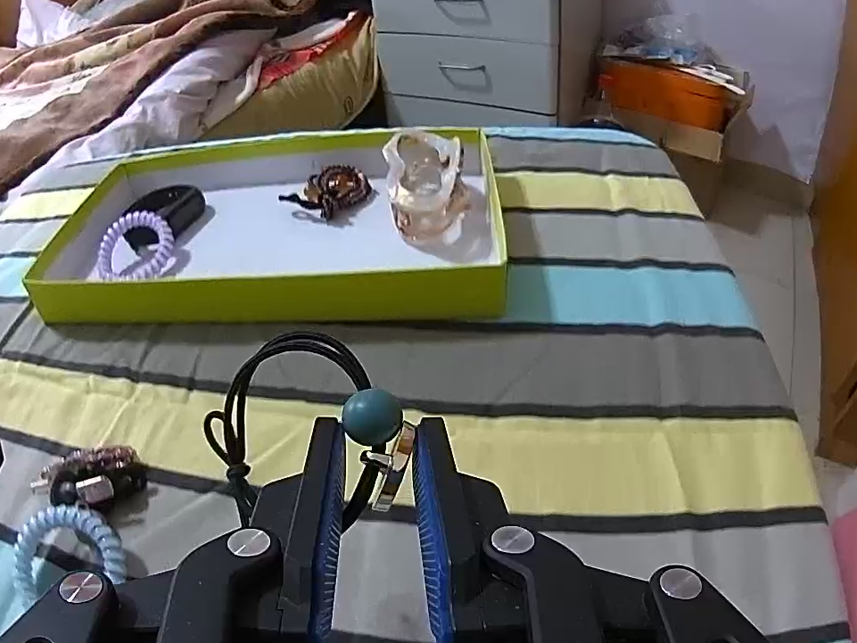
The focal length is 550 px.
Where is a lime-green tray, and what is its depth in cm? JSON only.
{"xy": [260, 233], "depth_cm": 34.1}
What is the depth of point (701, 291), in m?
0.257
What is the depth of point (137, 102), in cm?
74.4
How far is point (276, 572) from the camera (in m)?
0.073
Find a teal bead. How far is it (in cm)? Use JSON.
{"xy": [369, 414], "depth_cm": 11.4}
